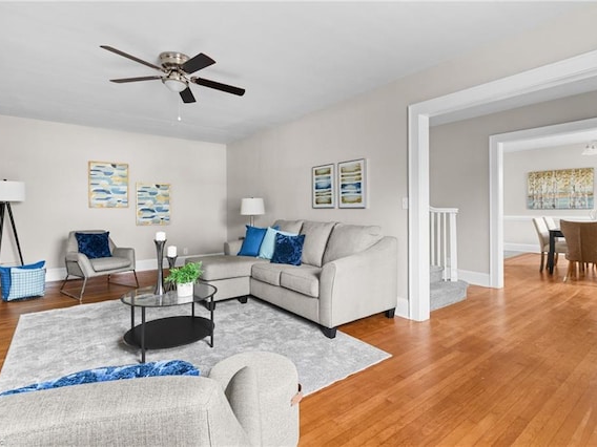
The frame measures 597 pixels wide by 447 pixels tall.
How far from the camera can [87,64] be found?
123 inches

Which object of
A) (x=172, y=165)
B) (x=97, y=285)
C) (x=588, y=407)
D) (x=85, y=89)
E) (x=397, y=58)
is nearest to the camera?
(x=588, y=407)

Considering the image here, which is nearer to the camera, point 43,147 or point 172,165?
point 43,147

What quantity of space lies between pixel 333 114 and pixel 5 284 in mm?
4543

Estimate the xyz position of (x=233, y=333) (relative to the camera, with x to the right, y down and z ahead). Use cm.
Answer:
(-57, 98, 296)

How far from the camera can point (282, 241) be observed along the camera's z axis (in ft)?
12.8

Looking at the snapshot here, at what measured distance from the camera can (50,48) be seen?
2.83m

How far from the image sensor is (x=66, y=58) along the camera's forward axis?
300 centimetres

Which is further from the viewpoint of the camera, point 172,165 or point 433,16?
point 172,165

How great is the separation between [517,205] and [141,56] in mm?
8877

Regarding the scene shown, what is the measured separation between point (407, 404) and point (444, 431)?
0.26 meters

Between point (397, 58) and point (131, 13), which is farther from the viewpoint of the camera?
point (397, 58)

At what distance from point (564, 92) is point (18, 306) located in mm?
6748

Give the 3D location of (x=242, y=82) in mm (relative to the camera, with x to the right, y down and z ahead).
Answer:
(-606, -1529, 3581)

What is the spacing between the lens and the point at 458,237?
16.3 ft

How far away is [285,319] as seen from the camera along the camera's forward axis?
10.9ft

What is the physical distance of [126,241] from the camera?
19.3 feet

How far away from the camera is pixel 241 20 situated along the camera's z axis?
2.41 metres

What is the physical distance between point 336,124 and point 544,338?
124 inches

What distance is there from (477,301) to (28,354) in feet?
14.4

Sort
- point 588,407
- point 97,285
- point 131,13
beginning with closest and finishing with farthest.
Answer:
point 588,407, point 131,13, point 97,285

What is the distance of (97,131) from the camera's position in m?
5.55

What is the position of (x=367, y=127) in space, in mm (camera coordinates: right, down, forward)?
(804, -1120, 3831)
